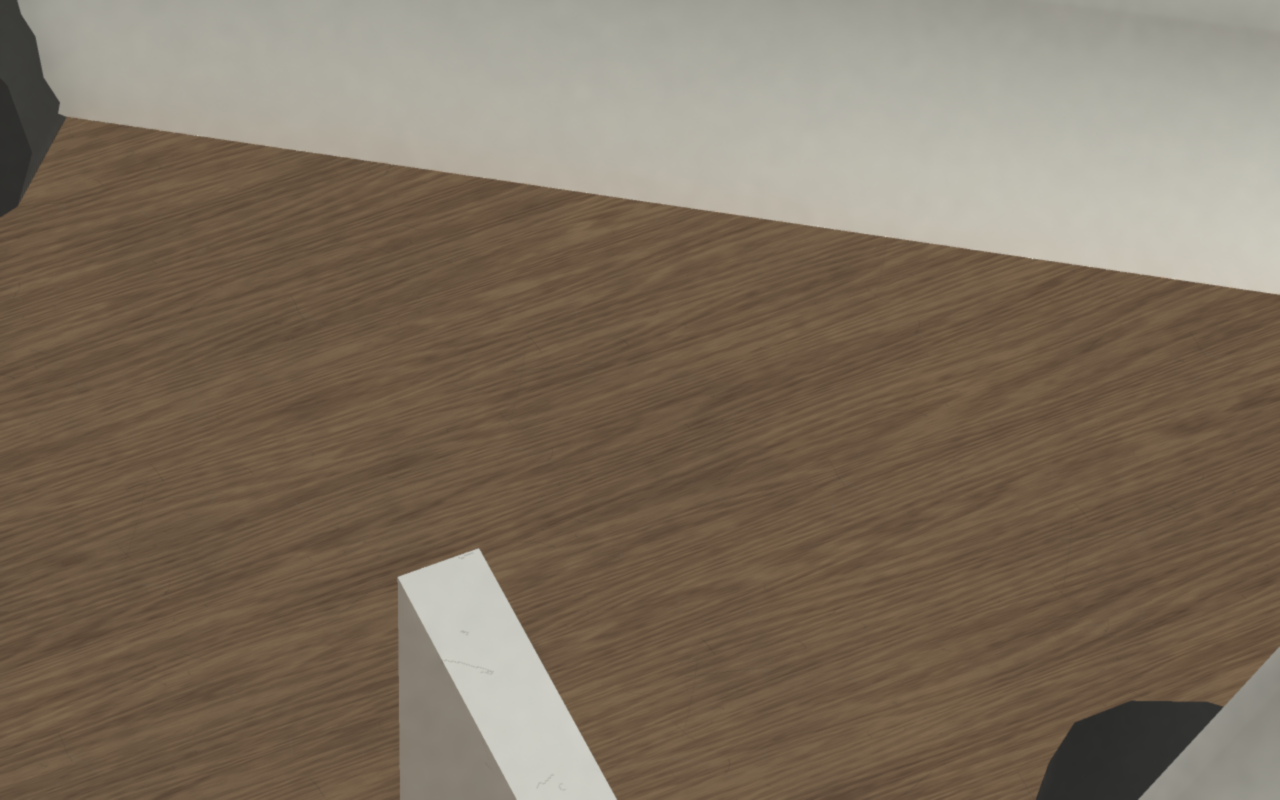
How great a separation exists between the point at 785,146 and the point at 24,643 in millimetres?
1317

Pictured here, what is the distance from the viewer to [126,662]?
229.9cm

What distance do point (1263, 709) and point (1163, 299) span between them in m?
1.309

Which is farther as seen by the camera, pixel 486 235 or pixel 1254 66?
pixel 486 235

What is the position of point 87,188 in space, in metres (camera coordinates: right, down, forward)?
(-0.255, -0.097, 2.463)

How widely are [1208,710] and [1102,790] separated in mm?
31

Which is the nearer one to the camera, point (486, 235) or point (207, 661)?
point (207, 661)

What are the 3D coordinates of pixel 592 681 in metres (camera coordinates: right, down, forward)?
(-0.020, 0.121, 2.300)

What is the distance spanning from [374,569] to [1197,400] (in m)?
0.381

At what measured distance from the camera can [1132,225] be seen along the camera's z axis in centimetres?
100.8

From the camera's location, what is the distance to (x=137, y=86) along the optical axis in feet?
3.562

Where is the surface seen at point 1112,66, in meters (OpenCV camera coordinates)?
(0.088, -0.062, 0.999)

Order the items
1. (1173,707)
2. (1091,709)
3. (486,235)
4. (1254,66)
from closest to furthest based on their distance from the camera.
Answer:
(1254,66) < (1173,707) < (1091,709) < (486,235)

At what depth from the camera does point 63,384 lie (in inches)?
94.17

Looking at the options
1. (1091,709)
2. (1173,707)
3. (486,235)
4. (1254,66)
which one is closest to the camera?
(1254,66)

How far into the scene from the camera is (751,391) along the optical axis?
7.877 feet

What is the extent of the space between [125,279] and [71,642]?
0.667 ft

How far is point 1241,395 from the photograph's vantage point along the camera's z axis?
2.408m

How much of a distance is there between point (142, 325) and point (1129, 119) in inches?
57.12

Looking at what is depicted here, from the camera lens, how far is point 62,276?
2430mm

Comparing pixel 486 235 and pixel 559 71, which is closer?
pixel 559 71

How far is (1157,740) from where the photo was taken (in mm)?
1242

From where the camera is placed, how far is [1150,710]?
1249mm
